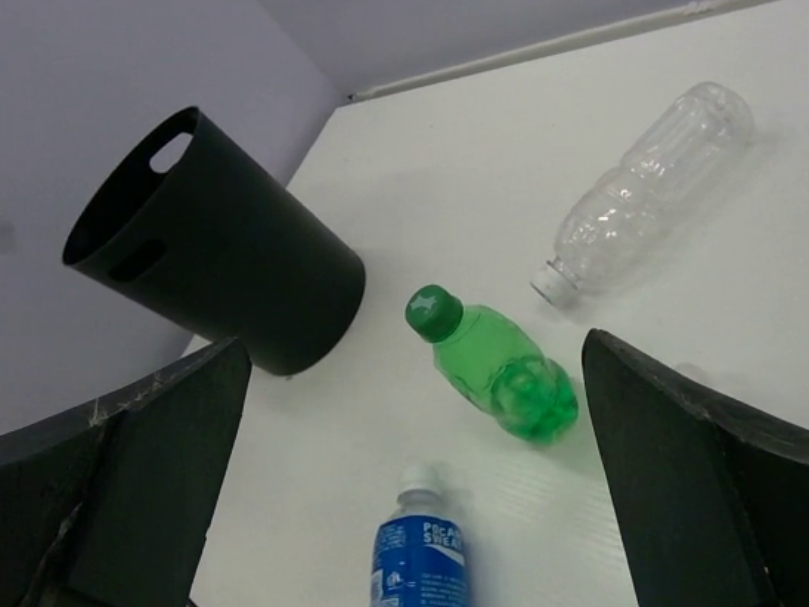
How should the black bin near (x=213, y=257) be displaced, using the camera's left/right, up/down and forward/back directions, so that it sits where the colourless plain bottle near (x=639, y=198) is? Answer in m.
right: 0.356 m; up: 0.043 m; back: 0.091 m
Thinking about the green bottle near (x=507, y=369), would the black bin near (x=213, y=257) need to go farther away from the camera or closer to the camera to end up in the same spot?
closer
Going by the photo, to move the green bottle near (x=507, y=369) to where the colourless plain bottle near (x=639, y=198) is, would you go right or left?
right
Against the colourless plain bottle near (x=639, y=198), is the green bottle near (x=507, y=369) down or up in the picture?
down
